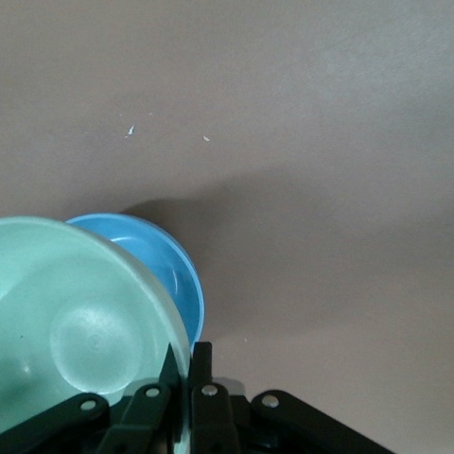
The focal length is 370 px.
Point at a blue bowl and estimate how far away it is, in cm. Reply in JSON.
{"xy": [148, 241], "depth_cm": 26.5}
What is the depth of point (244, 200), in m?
0.28
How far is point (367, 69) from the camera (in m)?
0.25
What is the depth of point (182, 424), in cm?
12.6
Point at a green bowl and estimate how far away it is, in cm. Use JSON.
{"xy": [34, 312], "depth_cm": 17.9}
